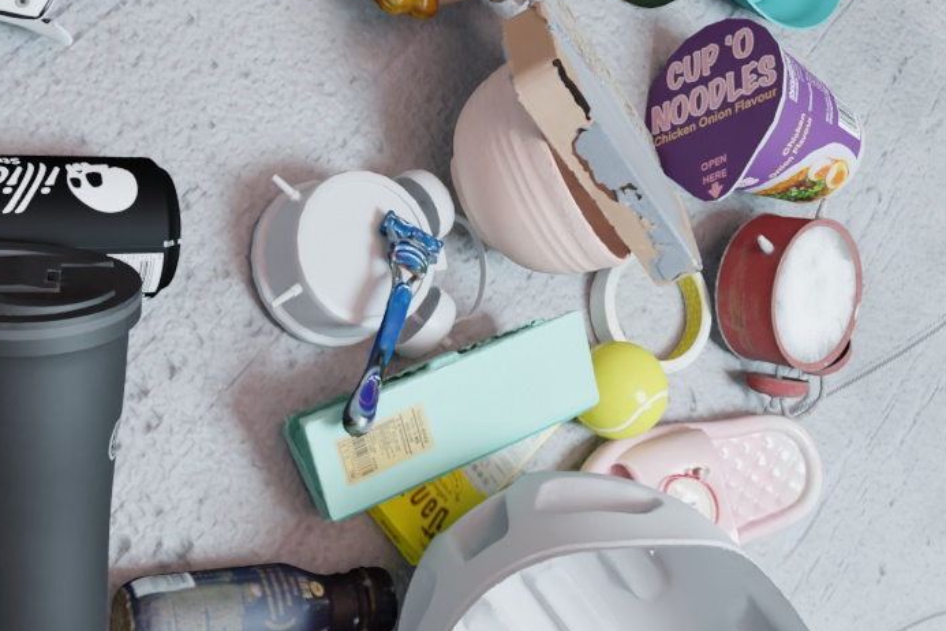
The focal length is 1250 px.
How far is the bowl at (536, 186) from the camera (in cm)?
80.4
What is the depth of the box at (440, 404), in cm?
74.1
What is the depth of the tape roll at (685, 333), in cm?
88.5
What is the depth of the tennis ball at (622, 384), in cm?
83.3
